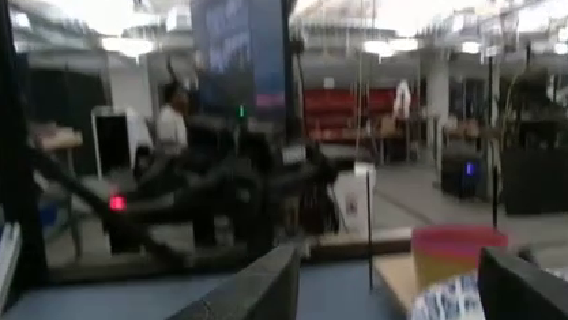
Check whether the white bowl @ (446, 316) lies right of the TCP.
Yes.
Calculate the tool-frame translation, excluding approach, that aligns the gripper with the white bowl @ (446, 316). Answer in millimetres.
Right by 80 millimeters / down by 201 millimeters.
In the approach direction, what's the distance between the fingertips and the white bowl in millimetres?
Approximately 249 millimeters.
